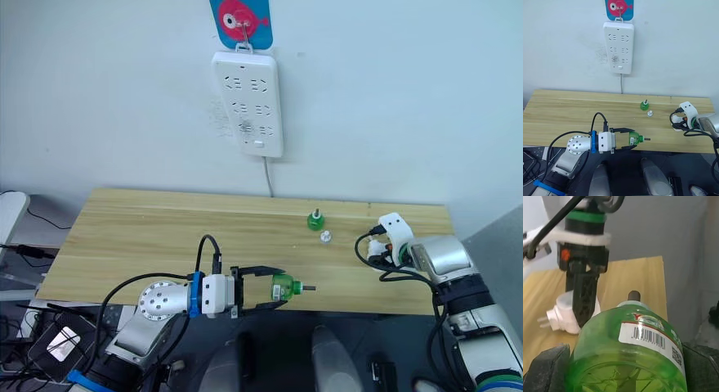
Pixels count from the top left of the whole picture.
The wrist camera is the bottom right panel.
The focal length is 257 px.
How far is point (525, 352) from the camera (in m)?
0.343
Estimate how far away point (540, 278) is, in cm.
54.7
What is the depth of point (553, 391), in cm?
7.2
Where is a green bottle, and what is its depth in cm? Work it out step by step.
Pixel: (625, 367)
Edge pixels: (567, 372), (683, 362)
Size in the image = √((683 - 567)² + (372 - 362)²) = 116 px
True size ≈ 3.9 cm
Distance from the camera = focal length · true size / size in the image = 257 · 3.9 / 116 = 8.6 cm
